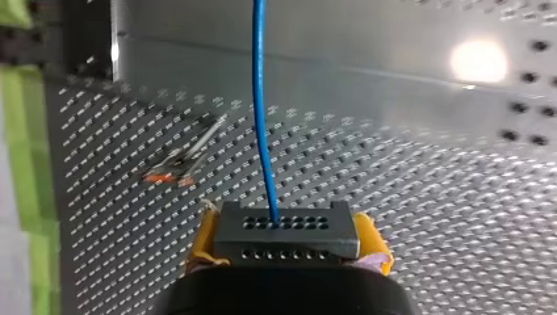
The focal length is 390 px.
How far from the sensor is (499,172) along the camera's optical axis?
0.424m

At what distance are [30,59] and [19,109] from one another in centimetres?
6.2

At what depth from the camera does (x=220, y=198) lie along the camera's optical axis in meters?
0.467

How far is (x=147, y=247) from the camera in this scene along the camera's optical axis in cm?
50.0

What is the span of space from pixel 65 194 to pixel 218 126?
0.216 m

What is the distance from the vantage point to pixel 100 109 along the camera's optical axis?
439mm

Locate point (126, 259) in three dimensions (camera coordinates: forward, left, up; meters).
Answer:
(0.510, 0.197, -0.117)

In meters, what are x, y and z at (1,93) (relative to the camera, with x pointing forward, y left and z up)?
(0.443, 0.311, 0.084)

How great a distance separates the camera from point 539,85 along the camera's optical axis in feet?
1.280

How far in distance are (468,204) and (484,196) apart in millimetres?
18

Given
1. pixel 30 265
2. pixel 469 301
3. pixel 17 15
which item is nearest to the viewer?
pixel 17 15

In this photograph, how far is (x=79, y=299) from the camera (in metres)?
0.543

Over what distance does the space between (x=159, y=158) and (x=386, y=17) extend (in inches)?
11.20

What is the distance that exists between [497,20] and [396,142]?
146 mm

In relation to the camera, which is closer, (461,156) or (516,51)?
(516,51)

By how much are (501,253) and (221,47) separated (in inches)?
15.34

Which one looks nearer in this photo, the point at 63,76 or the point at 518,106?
the point at 518,106

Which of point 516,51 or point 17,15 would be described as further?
point 17,15

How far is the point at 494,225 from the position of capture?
17.57 inches

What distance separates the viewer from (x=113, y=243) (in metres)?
0.504

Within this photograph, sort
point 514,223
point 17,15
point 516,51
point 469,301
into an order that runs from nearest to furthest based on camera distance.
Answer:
1. point 516,51
2. point 17,15
3. point 514,223
4. point 469,301

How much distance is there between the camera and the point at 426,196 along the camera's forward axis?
17.38 inches

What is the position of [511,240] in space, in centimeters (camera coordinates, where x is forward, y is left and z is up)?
(45.1, -26.3, -8.2)
